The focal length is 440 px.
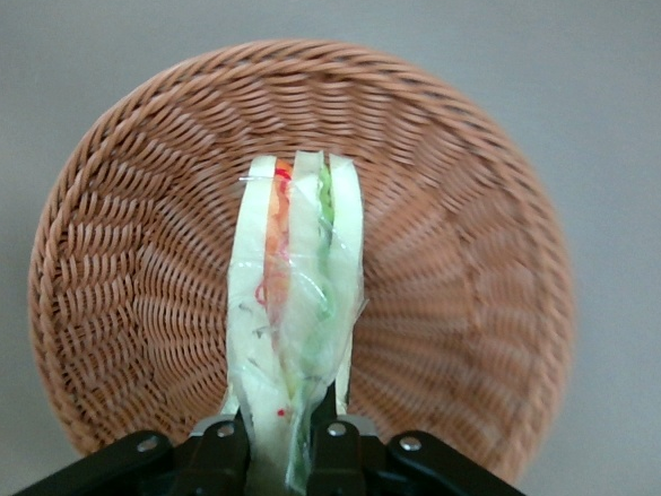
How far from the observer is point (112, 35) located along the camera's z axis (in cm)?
27.8

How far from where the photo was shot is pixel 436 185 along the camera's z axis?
0.252m

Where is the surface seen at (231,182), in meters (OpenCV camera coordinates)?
(-0.061, -0.040, 0.269)

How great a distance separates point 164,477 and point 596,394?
0.271 m

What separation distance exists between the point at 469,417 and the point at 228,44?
0.881 feet

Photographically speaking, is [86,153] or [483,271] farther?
[483,271]

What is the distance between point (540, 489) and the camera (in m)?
0.284

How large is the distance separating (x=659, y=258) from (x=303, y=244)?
0.238 m

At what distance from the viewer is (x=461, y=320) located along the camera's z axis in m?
0.265

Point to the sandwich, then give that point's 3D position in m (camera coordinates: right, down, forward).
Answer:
(296, 307), at (-0.011, 0.019, 0.137)

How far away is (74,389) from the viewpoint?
0.832ft

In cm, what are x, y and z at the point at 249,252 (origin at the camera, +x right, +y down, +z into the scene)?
(-2.7, 0.2, 14.3)

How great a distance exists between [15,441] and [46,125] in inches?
9.04

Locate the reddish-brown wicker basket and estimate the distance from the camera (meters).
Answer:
[132,272], 0.282 meters

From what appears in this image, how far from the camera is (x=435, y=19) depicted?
26.0 centimetres

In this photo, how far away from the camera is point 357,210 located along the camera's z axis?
15.2 cm

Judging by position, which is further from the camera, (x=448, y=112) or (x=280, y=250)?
(x=448, y=112)

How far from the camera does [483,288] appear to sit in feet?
0.840

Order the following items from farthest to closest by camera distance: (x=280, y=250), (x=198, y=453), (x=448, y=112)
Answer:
(x=448, y=112) > (x=280, y=250) > (x=198, y=453)
